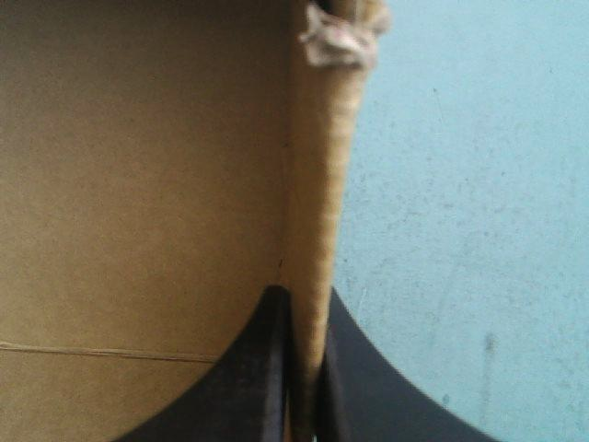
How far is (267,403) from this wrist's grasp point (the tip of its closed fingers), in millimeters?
54

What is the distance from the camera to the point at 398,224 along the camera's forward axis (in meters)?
0.254

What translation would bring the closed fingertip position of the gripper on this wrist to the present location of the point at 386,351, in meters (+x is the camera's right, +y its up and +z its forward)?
(0.047, -0.047, 0.117)

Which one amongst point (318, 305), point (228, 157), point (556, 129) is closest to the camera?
point (318, 305)

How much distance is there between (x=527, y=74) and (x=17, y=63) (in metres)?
0.274

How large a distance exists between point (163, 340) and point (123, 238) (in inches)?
1.90

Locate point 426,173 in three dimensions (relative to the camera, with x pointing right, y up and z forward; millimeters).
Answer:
(76, 15, 262)

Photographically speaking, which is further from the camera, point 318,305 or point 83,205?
point 83,205

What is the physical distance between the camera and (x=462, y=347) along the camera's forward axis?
0.800 feet

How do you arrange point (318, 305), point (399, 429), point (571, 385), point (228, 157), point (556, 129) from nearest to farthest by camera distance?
point (399, 429) → point (318, 305) → point (228, 157) → point (571, 385) → point (556, 129)

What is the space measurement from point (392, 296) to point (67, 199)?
0.547 feet

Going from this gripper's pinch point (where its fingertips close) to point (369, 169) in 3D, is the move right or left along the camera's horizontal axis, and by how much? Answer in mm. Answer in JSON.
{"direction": "right", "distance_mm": 42}

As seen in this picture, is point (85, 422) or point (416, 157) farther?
point (416, 157)

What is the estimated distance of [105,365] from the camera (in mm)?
205

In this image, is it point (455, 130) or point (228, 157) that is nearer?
point (228, 157)

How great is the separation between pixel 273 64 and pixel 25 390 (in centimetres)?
18.3

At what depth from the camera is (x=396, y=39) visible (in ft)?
0.911

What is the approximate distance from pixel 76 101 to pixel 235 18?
0.075 meters

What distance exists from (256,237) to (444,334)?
0.123 metres

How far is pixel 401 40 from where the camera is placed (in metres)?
0.278

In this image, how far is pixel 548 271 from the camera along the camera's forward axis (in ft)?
0.842

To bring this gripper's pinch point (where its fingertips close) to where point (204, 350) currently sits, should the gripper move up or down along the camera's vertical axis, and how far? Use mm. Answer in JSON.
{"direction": "down", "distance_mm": 35}

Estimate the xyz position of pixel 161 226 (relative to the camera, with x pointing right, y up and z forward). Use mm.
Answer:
(-57, -11, 197)

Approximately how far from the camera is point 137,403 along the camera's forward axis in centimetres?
20.6

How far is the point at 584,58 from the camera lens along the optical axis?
28.8 cm

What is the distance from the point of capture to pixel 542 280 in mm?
255

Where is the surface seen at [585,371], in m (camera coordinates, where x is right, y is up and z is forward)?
(0.158, -0.093, 0.247)
